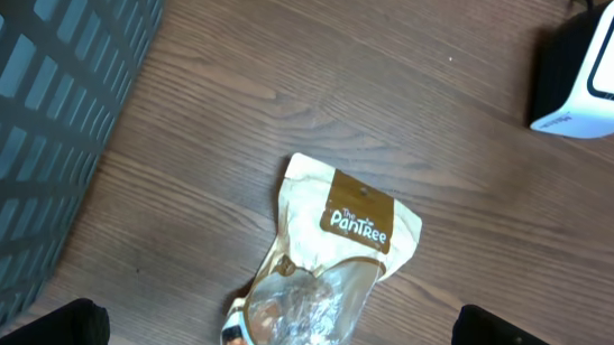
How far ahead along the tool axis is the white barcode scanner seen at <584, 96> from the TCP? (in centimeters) 28.9 cm
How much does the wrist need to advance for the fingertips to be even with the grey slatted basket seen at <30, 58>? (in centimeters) 10.1 cm
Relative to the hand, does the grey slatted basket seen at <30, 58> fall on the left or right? left
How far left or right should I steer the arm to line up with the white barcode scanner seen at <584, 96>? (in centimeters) 30.0 cm right
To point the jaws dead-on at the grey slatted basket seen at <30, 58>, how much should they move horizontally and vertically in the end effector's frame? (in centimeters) 11.0 cm left; 5.5 cm up
